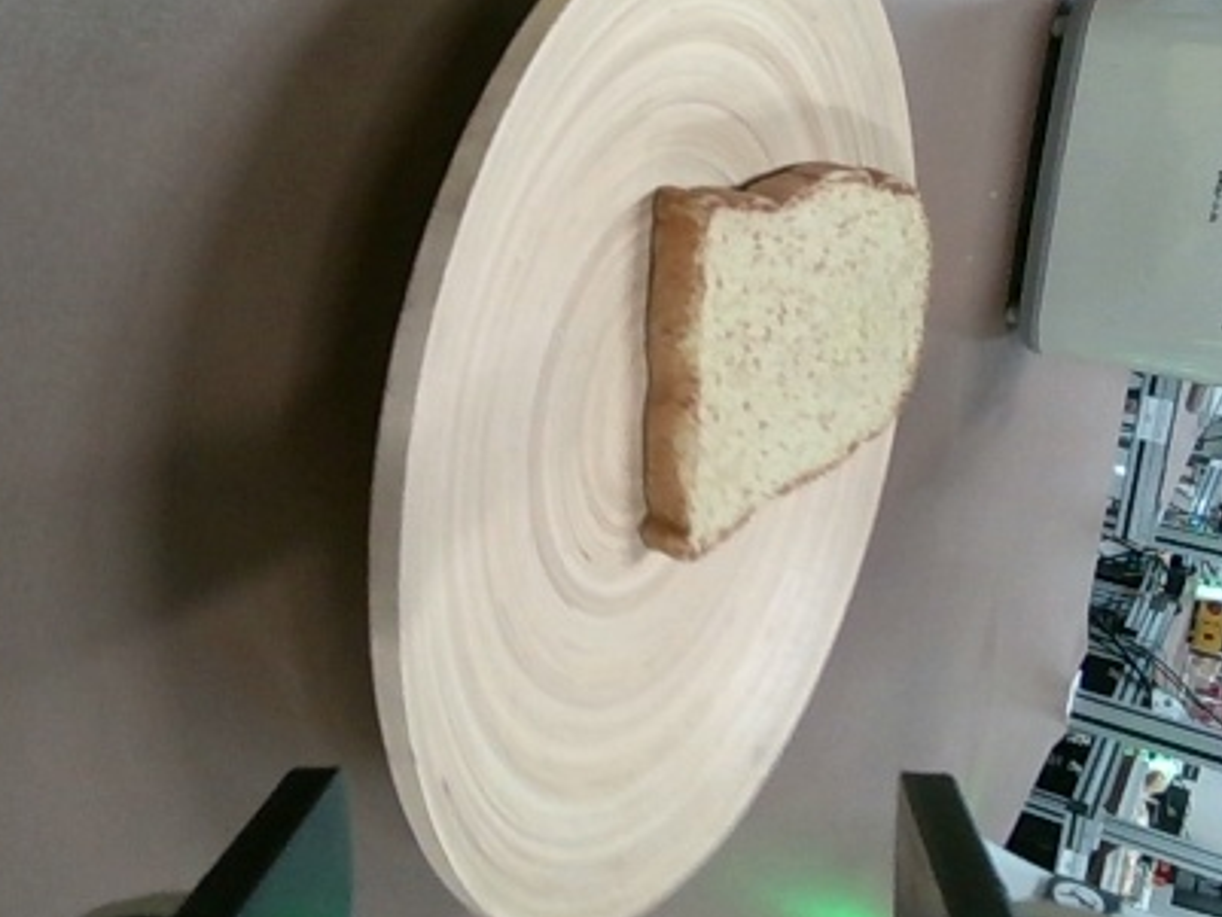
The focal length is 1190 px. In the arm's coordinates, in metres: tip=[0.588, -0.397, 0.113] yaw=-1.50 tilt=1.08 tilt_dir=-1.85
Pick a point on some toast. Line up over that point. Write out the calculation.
Toast: pixel (781, 345)
Where the gripper would land: (75, 638)
Offset right in the picture ~ 0.228 m
Offset up in the picture ~ -0.008 m, after correcting for the viewing angle (in raw pixels, the point is above the landing spot)
Picture right, in the arm's axes = (cos(yaw), sin(yaw)) = (cos(-1.50), sin(-1.50)) = (0.071, -0.997)
Picture up, in the arm's axes = (-sin(yaw), cos(yaw)) = (0.997, 0.071)
Move = offset right * picture right + offset up * picture up = 0.228 * (0.071, -0.997) + (-0.008) * (0.997, 0.071) = (0.008, -0.228) m
Goal = tip + move = (0.588, -0.397) + (0.008, -0.228) = (0.596, -0.625) m
Distance to move = sqrt(0.008**2 + (-0.228)**2) = 0.228 m
Lined up before moving (within 0.02 m)? 0.228 >= 0.02, so no
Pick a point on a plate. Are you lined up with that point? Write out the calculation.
Plate: pixel (550, 619)
Where the gripper would land: (75, 638)
Offset right in the picture ~ 0.121 m
Offset up in the picture ~ -0.059 m
Picture right, in the arm's axes = (cos(yaw), sin(yaw)) = (cos(-1.50), sin(-1.50)) = (0.071, -0.997)
Picture up, in the arm's axes = (-sin(yaw), cos(yaw)) = (0.997, 0.071)
Move = offset right * picture right + offset up * picture up = 0.121 * (0.071, -0.997) + (-0.059) * (0.997, 0.071) = (-0.050, -0.125) m
Goal = tip + move = (0.588, -0.397) + (-0.050, -0.125) = (0.538, -0.522) m
Distance to move = sqrt((-0.050)**2 + (-0.125)**2) = 0.135 m
Lined up (within 0.02 m)? 0.135 >= 0.02, so no
